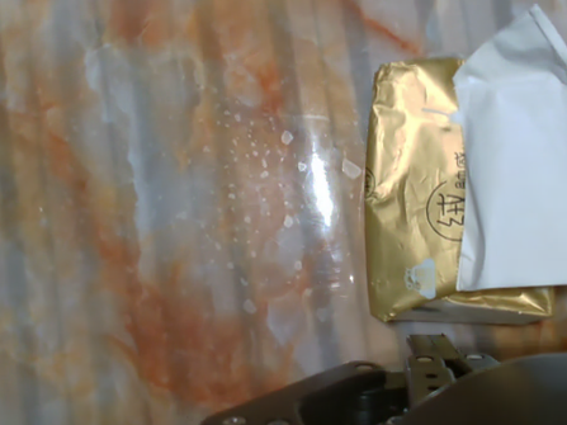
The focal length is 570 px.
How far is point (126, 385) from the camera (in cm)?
34.3
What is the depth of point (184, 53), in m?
0.358
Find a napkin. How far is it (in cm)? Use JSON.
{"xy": [540, 223], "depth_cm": 26.6}
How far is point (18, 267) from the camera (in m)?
0.352
